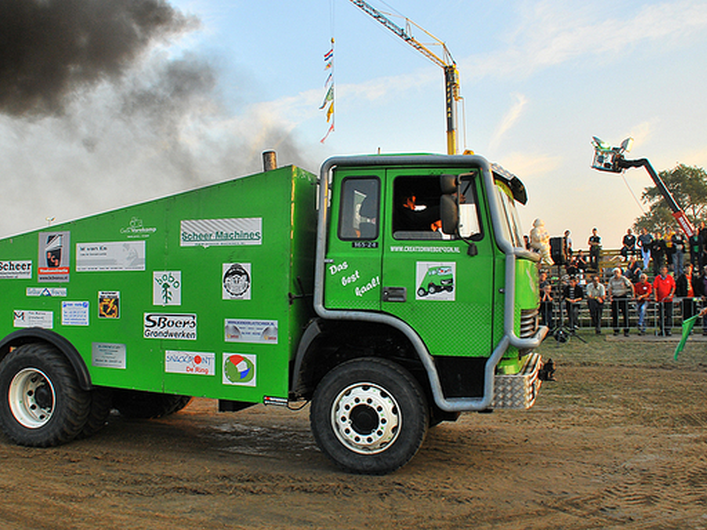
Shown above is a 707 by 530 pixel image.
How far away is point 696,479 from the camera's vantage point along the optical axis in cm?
519

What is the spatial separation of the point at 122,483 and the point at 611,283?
48.8ft

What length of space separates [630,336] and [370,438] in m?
12.7

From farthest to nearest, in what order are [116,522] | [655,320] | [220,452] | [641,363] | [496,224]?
[655,320] > [641,363] > [220,452] > [496,224] > [116,522]

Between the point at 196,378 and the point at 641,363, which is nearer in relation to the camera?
the point at 196,378

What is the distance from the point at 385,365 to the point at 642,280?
43.9 ft

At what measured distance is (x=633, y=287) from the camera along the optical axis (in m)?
17.6

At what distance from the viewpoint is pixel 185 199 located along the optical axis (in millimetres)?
5785

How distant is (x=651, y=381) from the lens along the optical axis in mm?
10200

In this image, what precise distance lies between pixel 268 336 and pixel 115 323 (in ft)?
5.93

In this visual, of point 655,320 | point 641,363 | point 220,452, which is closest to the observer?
point 220,452

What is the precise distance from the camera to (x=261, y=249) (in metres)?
5.45

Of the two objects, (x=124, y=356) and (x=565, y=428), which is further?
(x=565, y=428)

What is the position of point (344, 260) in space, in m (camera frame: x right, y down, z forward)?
(-0.09, -0.04, 5.31)

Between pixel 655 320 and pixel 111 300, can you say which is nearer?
pixel 111 300

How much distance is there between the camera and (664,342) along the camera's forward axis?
582 inches

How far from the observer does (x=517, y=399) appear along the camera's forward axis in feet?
16.6

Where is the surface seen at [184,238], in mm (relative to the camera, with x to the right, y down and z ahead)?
(-1686, -269, 5778)

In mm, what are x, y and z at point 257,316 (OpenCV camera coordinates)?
(-901, 484, 5461)

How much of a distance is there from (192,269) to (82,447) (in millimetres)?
2350

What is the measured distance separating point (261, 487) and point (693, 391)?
7.43 m

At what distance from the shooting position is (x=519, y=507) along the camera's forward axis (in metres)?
4.53

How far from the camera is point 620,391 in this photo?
9.33 m
